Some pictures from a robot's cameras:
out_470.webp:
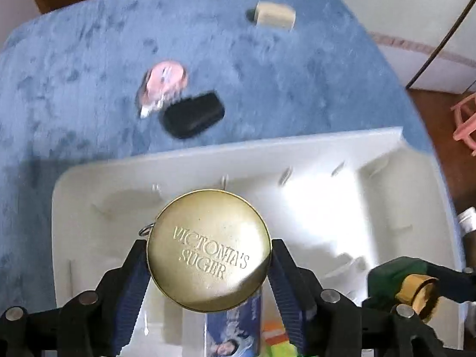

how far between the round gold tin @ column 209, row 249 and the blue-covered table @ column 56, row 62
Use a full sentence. Measured point to point, the round gold tin @ column 209, row 249 and the blue-covered table @ column 56, row 62 are 36.2 cm apart.
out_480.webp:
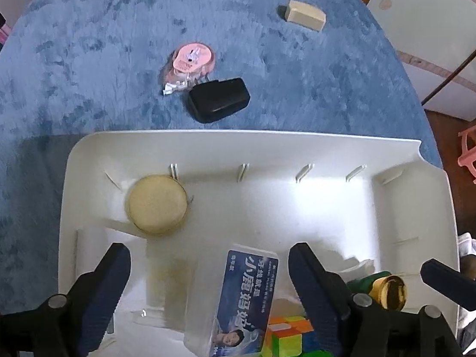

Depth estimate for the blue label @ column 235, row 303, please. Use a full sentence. The camera is separated from the blue label @ column 235, row 303 by 16.4 cm.
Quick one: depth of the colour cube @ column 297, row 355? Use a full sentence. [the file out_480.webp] The depth of the colour cube @ column 297, row 355 is 14.8 cm.
